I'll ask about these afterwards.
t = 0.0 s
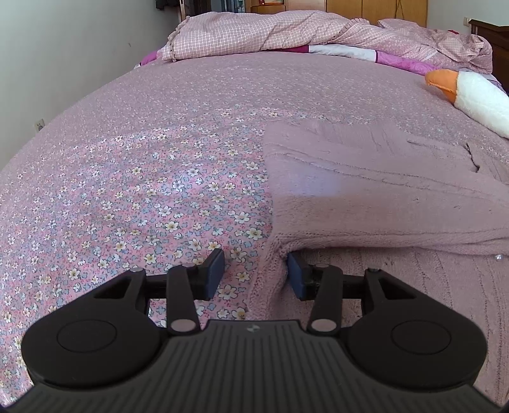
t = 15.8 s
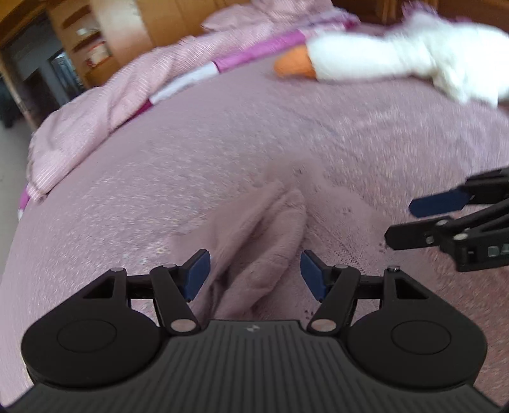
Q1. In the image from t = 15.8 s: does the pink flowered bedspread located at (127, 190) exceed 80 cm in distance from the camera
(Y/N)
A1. N

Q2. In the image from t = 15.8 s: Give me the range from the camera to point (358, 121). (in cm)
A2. 37.2 cm

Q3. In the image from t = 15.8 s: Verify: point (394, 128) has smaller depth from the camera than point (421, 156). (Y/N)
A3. N

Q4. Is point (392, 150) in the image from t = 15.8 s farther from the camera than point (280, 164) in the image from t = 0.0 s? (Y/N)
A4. Y

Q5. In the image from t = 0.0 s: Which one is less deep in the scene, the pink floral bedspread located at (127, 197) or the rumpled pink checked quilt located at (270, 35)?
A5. the pink floral bedspread

